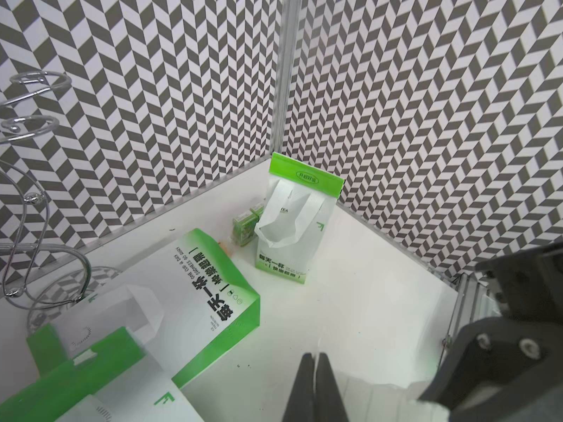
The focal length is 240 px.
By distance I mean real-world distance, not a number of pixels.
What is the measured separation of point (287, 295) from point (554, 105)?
0.60 m

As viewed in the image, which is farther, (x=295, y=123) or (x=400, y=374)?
(x=295, y=123)

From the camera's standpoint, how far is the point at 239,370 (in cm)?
40.9

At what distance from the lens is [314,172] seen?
36.6 cm

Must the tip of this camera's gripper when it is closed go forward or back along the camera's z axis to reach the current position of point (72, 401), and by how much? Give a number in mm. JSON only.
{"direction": "forward", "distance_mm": 81}

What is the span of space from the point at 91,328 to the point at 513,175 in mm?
796

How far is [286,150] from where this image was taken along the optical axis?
813 mm

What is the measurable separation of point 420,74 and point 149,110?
549mm

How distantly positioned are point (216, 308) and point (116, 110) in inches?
14.36

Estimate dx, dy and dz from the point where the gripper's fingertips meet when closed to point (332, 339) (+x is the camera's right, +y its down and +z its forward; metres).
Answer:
(0.095, 0.191, 0.370)

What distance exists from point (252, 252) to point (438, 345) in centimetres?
46.1

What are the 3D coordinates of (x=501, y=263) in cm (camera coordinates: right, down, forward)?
(11.3, 2.5, 10.9)

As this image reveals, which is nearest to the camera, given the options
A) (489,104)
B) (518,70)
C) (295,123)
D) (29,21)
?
(29,21)

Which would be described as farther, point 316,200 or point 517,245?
point 517,245

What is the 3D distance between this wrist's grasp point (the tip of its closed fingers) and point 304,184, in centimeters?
30.2

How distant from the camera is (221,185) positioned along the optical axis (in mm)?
692

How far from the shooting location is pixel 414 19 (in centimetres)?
46.1

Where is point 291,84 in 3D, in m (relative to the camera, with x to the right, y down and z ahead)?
(0.036, -0.332, 0.689)

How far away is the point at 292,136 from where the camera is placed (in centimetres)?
76.8

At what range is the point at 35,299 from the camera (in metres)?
0.45

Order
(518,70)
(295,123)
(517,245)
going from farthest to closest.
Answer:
(295,123)
(517,245)
(518,70)

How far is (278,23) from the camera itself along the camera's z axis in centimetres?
58.8

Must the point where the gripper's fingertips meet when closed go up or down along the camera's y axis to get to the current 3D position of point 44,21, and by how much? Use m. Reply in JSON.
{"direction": "up", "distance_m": 0.278}

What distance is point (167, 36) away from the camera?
1.467 feet

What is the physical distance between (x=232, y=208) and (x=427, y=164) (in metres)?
0.51

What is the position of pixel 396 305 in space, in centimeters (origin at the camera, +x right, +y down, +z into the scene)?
(27.4, 21.0, 52.8)
